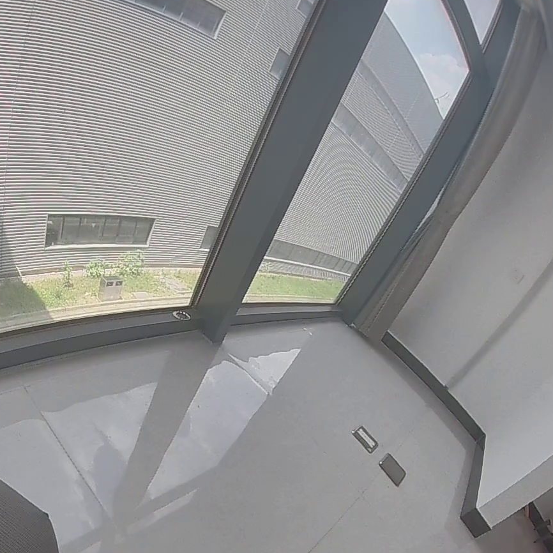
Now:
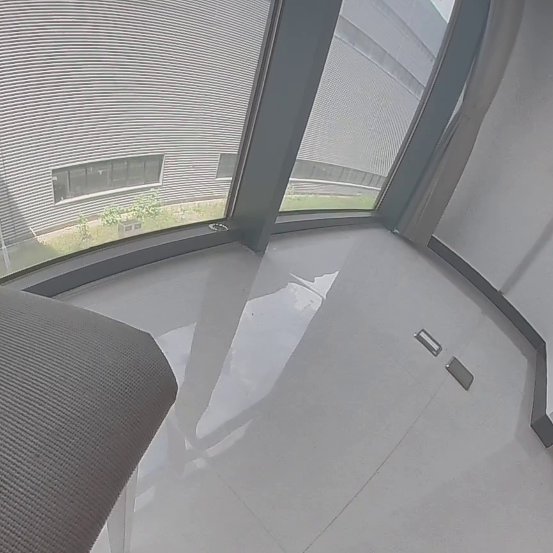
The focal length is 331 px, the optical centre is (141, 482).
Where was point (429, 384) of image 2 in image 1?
[360, 480]
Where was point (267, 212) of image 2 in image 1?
[230, 303]
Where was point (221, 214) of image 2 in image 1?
[187, 301]
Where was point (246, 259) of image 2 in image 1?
[202, 349]
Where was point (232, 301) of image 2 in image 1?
[182, 391]
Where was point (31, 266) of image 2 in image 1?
[3, 331]
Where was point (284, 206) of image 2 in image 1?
[249, 296]
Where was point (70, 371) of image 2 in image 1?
out of view
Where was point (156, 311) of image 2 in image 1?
[109, 393]
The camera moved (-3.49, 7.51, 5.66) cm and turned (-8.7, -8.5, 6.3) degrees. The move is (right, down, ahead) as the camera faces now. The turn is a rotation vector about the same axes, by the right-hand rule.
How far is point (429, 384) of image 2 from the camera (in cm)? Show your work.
Match in image 1: (360, 480)
Lens distortion: too large to triangulate
Estimated depth ≈ 84.1 cm
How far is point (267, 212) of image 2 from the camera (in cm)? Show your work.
Match in image 1: (230, 303)
Lens distortion: too large to triangulate
Estimated depth ≈ 90.4 cm
